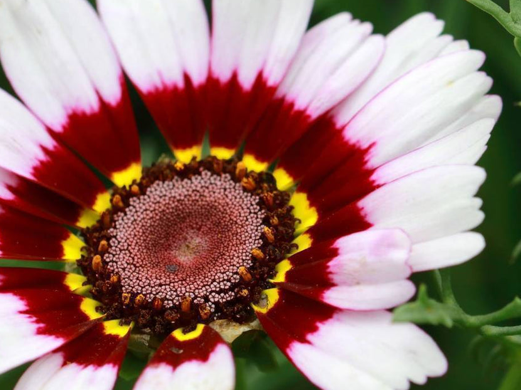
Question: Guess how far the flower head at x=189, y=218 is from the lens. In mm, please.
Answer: 146

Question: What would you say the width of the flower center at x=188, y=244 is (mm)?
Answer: 19

